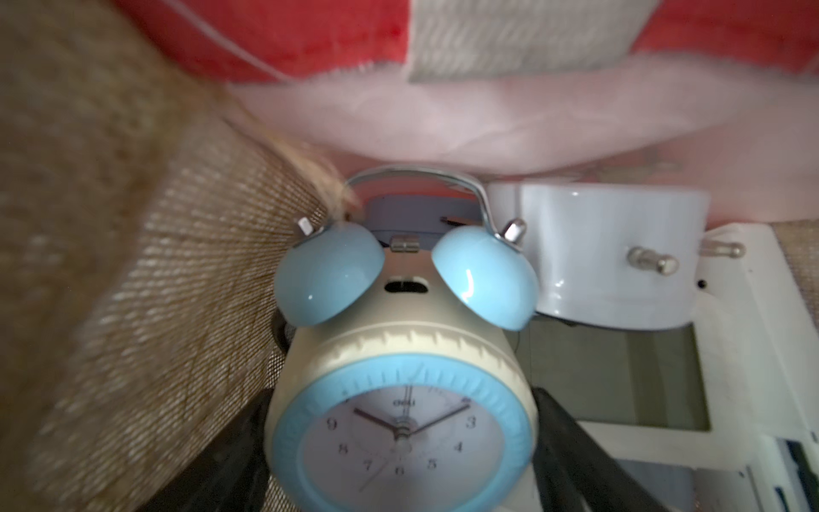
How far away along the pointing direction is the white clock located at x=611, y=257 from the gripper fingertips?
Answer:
20 millimetres.
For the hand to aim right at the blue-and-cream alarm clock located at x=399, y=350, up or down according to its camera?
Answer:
Up.
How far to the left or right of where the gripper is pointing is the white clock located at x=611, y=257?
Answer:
69 millimetres right.
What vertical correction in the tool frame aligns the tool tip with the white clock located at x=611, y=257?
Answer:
43 millimetres up.
